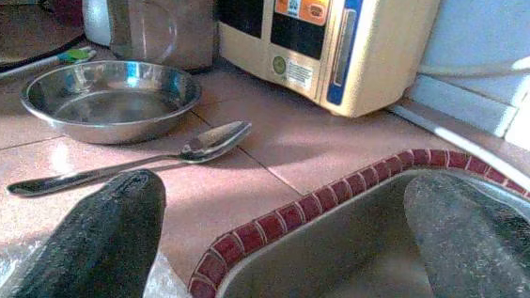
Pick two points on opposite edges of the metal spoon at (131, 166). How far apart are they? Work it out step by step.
True span ≈ 17.7 cm
Opposite edges: (21, 197), (246, 134)
Span in the image = √((246 − 21)² + (197 − 134)²) = 234 px
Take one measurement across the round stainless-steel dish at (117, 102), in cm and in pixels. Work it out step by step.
True span ≈ 15.0 cm
Opposite edges: (23, 102), (196, 102)
Span in the image = 196 − 23 = 173 px
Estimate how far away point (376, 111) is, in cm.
43.5
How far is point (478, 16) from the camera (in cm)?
40.1
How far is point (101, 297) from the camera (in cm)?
6.5
